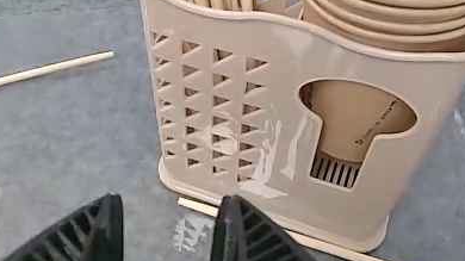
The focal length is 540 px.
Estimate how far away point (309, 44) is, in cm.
21.1
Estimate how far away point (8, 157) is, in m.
0.368
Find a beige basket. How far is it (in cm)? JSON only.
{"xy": [240, 131], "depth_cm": 27.4}
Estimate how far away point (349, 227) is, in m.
0.299
